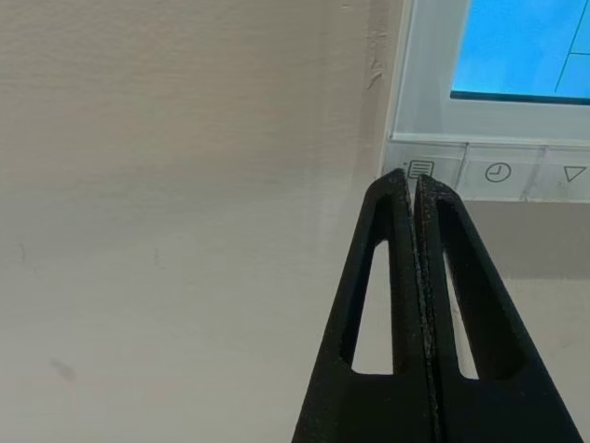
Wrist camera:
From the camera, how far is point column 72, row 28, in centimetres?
Roughly 11.7 cm.
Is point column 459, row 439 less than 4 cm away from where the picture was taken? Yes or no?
no
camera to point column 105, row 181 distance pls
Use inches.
Approximately 5.6 in.
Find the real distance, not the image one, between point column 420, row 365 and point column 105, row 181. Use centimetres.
Roughly 8.9 cm.
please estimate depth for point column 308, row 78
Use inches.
It's 4.8 in away.
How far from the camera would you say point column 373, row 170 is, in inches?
I'd estimate 5.4 in.
